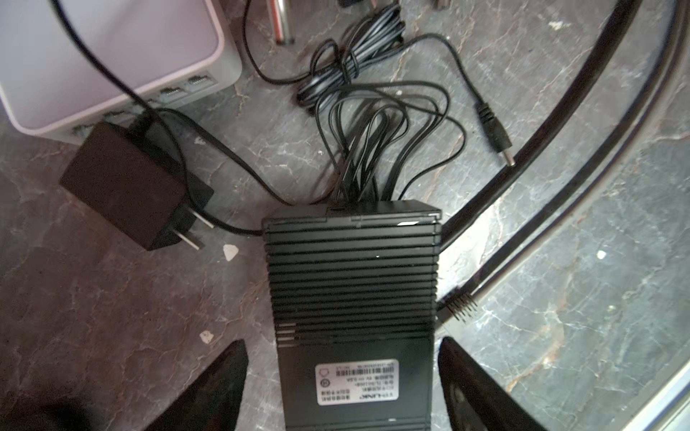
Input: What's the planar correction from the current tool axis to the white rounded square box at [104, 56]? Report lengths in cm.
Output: The sideways and vertical offset from the gripper's axis to the white rounded square box at [104, 56] is 10.5 cm to the left and 9.8 cm up.
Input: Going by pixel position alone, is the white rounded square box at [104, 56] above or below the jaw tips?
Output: In the photo, the white rounded square box at [104, 56] is above the jaw tips.
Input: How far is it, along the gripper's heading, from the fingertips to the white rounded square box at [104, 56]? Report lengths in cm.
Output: Only counting the approach direction, the white rounded square box at [104, 56] is forward of the fingertip plane by 6.7 cm.
